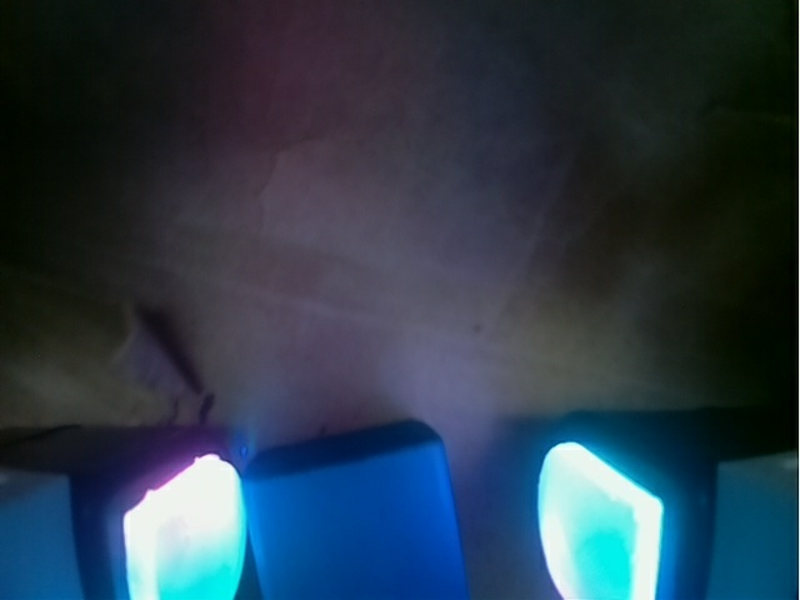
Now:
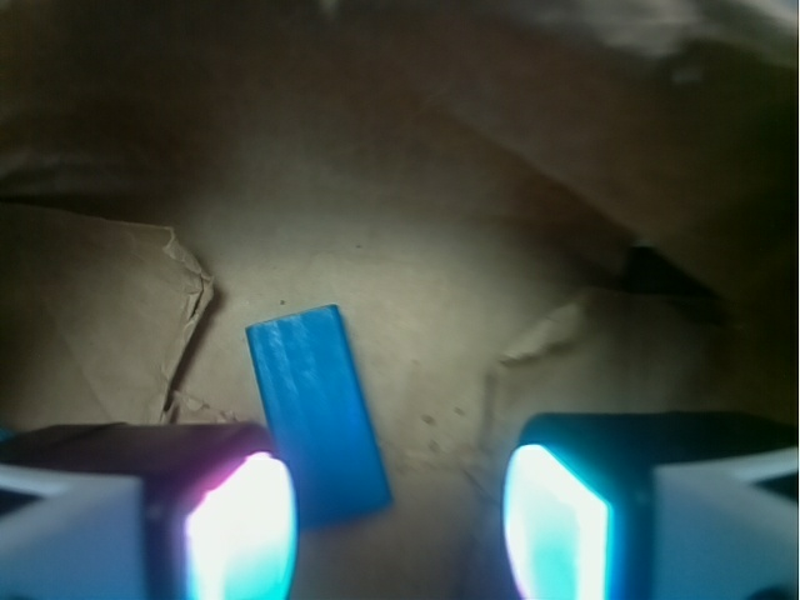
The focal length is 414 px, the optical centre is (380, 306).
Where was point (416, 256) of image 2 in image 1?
[582, 367]
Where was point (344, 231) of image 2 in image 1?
[461, 307]
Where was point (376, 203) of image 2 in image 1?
[529, 256]
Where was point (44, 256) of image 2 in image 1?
out of view
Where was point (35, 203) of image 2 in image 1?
out of view
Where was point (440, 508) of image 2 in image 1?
out of view
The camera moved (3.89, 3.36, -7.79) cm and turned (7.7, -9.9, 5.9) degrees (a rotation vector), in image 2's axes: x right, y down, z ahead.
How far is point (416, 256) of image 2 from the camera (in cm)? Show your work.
Match in image 1: (582, 367)
Lens distortion: small
Corrected for the turn = (582, 367) rotated by (-7.7, 9.9, -5.9) degrees = (697, 407)
Disparity in x = 697 − 416 = 281 px
Pixels from centre = 697 − 380 = 317 px
Depth = (focal length × move right − pixels from centre × move ahead) / disparity = (414 × 3.89 − 317 × (-7.79)) / 281 = (1610.46 − (-2469.43)) / 281 = 4079.89 / 281 = 14.5 cm
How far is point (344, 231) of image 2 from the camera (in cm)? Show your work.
Match in image 1: (461, 307)
Lens distortion: small
Corrected for the turn = (461, 307) rotated by (-7.7, 9.9, -5.9) degrees = (542, 352)
Disparity in x = 542 − 344 = 198 px
Pixels from centre = 542 − 380 = 162 px
Depth = (focal length × move right − pixels from centre × move ahead) / disparity = (414 × 3.89 − 162 × (-7.79)) / 198 = (1610.46 − (-1261.98)) / 198 = 2872.44 / 198 = 14.5 cm
